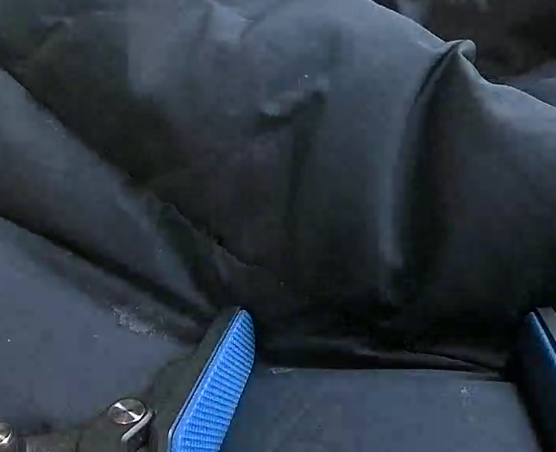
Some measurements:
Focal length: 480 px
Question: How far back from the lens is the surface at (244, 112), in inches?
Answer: 4.2 in

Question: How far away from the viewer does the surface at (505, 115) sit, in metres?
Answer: 0.099 m

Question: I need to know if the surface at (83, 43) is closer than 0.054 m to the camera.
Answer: no

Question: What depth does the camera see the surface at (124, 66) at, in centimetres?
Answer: 10.7 cm

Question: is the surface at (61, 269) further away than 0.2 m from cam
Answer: no

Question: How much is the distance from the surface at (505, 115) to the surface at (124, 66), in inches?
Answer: 3.5 in

